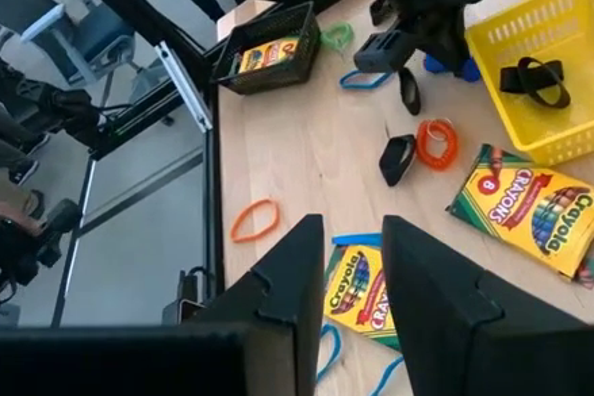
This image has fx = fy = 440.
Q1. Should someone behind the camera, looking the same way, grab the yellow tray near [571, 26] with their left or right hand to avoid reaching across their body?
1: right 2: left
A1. 1

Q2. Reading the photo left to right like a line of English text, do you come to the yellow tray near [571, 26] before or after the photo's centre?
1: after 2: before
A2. 1

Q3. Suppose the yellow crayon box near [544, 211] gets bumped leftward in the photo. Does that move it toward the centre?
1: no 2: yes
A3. 2

